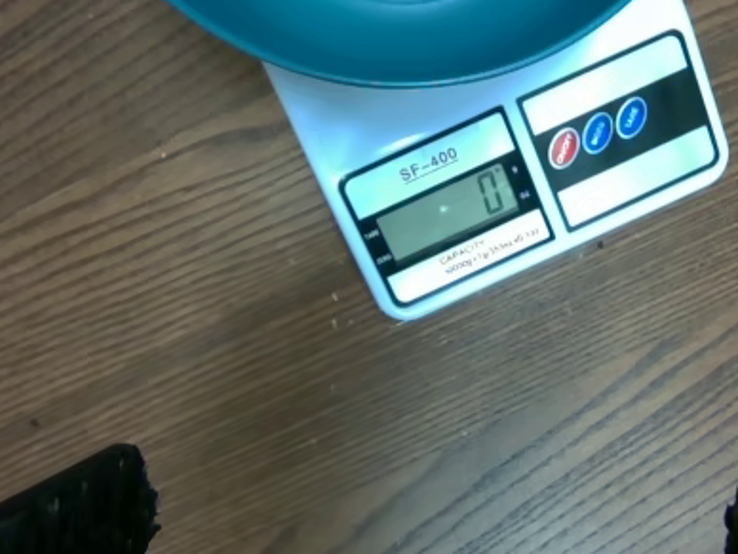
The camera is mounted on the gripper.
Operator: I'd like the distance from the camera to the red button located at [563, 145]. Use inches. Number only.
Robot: 9.2
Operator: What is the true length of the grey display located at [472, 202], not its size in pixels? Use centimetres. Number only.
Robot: 5.1
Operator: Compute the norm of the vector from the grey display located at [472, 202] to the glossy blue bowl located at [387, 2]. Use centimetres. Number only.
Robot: 7.6
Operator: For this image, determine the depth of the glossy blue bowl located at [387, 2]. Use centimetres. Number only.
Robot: 20.5
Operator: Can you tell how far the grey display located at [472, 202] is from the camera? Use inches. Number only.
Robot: 9.2
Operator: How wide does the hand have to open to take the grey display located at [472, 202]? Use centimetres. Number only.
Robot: 1.8
